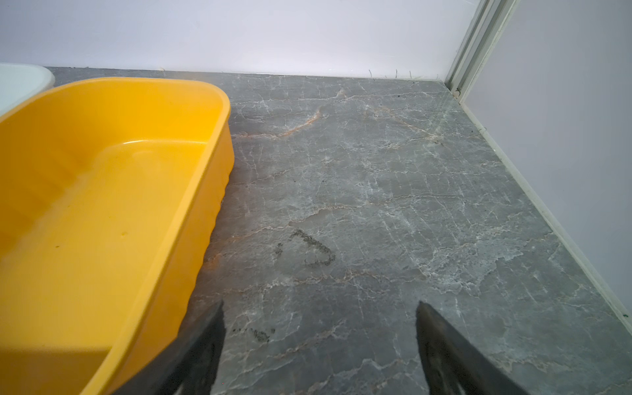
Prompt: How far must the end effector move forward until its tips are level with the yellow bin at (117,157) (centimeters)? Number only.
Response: 15.8

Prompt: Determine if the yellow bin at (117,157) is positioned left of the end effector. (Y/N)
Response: Y

